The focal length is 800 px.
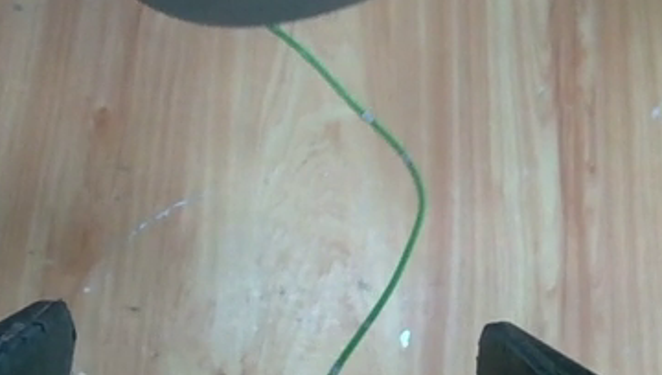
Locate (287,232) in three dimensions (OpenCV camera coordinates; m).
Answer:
(-0.017, 0.017, 0.302)

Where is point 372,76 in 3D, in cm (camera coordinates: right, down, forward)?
(1.6, -4.5, 33.3)

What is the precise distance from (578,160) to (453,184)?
0.205ft

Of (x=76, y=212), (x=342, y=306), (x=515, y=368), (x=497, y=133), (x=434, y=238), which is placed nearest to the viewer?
(x=515, y=368)

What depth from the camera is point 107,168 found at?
0.941 feet

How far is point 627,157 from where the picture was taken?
361 mm

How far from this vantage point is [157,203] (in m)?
0.29

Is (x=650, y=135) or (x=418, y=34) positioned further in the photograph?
(x=650, y=135)

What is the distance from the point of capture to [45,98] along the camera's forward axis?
287 millimetres

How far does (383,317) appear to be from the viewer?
304mm

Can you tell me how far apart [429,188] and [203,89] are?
99mm

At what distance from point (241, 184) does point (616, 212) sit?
6.52 inches

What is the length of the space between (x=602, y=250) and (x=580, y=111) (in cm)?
6.3

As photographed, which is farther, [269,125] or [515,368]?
[269,125]

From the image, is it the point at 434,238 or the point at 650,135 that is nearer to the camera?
the point at 434,238

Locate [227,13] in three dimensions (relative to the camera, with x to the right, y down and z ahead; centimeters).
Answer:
(-1.5, -2.4, 11.0)

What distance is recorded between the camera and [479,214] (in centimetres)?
33.0

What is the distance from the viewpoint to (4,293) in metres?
0.26

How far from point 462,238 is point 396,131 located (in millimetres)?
51

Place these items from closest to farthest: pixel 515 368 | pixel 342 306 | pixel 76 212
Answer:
pixel 515 368 < pixel 76 212 < pixel 342 306

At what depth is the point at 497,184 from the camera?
336 mm

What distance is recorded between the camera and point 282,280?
0.970 feet

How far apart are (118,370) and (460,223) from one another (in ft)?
0.48
